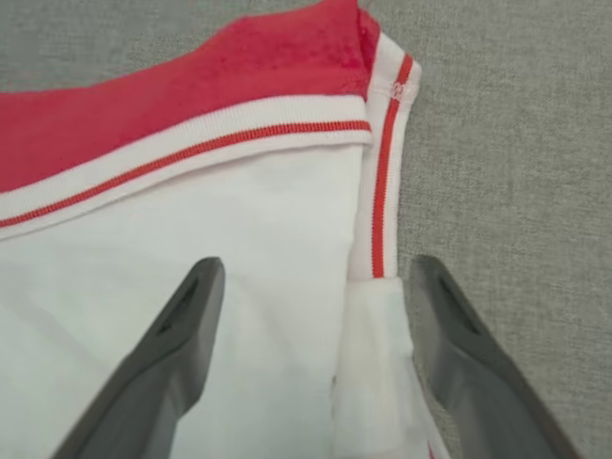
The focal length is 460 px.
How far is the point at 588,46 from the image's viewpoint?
0.17 m

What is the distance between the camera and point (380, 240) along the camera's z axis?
143mm

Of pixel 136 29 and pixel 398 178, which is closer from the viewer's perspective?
pixel 398 178

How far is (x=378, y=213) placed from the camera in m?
0.15

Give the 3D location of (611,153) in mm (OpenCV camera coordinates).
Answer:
(104, -26, 154)

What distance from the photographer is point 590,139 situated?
0.16 metres

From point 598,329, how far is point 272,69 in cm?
12.9

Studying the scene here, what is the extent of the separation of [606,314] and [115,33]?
20.1cm

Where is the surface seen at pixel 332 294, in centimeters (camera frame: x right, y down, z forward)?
(0.7, 1.8, 13.1)

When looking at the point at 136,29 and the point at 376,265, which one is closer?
the point at 376,265

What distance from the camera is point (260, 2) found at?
0.593 feet

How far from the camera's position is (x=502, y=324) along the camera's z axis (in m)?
0.14

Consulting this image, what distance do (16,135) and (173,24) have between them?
7.2cm

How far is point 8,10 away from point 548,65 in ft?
0.73

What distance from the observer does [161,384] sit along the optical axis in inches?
2.92

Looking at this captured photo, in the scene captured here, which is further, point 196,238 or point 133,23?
point 133,23

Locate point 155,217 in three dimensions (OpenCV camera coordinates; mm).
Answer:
(-46, -4, 143)

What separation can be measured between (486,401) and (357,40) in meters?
0.12

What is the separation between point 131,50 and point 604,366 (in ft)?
0.64

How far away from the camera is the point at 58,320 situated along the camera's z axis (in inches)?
5.21

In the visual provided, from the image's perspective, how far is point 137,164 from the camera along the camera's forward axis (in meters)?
0.15
